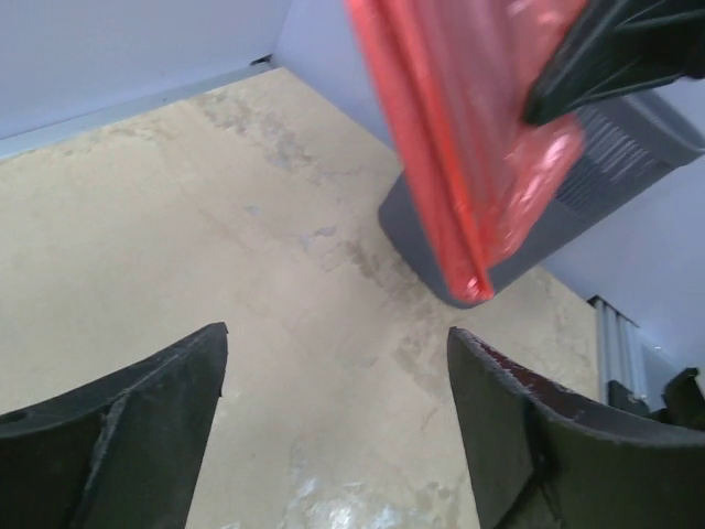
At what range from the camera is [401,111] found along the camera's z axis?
0.12m

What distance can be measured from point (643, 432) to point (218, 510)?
1.015 feet

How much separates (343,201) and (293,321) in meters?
0.22

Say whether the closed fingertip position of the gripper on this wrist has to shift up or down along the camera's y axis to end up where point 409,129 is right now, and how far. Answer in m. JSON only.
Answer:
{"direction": "up", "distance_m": 0.064}

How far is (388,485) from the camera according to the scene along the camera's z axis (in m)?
0.37

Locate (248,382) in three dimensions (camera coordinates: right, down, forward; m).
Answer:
(-0.096, 0.099, 0.368)

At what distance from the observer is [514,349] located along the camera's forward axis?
0.57 m

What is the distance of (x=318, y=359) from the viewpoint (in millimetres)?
417

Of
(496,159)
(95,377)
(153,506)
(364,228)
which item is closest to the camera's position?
(153,506)

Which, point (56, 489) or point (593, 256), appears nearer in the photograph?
point (56, 489)

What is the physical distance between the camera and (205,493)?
303 millimetres

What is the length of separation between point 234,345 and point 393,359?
0.17 metres

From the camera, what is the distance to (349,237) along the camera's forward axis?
55.1cm

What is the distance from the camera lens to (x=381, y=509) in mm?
357

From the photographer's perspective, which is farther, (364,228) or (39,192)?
(364,228)

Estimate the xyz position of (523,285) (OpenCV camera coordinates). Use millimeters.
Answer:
(264, 29, 688)

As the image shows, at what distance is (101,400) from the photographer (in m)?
0.08

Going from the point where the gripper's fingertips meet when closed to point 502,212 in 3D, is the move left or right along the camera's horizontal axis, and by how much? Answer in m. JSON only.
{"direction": "right", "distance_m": 0.061}

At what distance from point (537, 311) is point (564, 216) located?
10.04 inches

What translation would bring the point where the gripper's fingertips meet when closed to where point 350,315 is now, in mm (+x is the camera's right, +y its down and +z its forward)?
(-1, 28, 323)

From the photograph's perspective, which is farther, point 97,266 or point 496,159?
point 97,266

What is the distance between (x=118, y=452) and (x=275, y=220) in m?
0.43

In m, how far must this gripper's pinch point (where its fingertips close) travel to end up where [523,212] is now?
0.09

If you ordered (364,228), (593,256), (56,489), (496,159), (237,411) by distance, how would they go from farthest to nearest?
1. (593,256)
2. (364,228)
3. (237,411)
4. (496,159)
5. (56,489)

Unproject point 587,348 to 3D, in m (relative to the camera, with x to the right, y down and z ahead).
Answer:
(0.357, 0.126, 0.667)

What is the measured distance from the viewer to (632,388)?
2.128 ft

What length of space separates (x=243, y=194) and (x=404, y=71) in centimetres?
42.1
